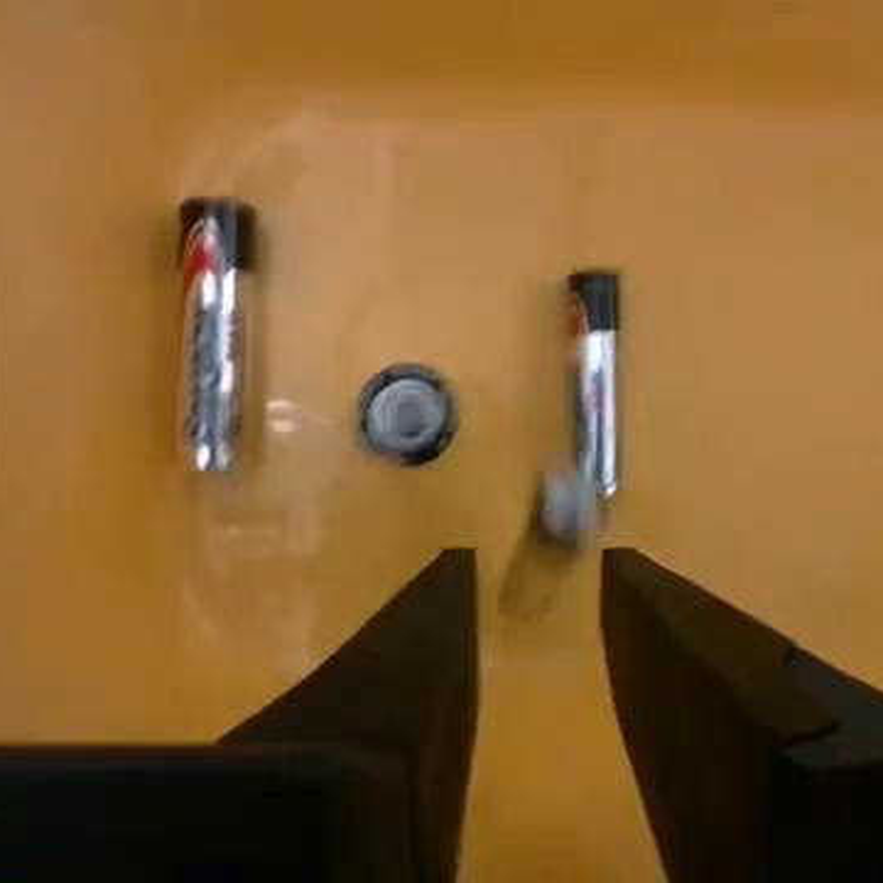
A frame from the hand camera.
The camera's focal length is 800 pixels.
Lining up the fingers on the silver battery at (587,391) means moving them 0.5 inches right and 0.5 inches up.
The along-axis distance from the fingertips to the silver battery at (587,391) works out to 2.1 inches.
